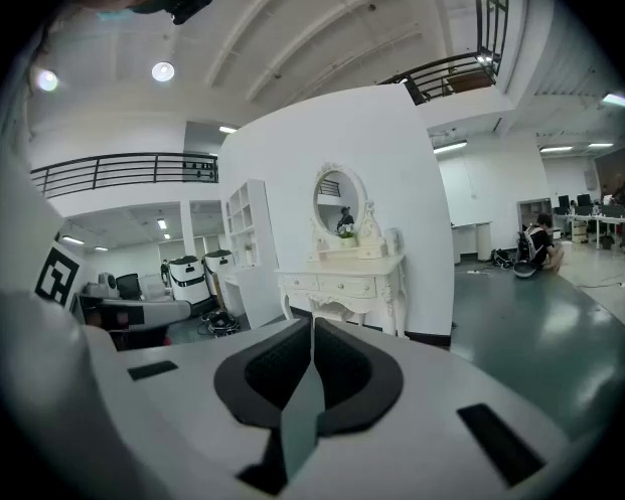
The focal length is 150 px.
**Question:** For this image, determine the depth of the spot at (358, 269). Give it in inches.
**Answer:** 33.1 inches.

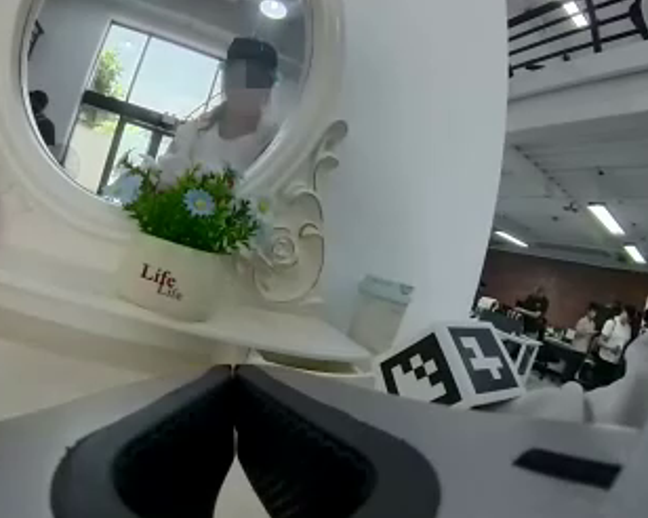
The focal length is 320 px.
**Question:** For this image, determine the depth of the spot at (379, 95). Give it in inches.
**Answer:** 21.7 inches.

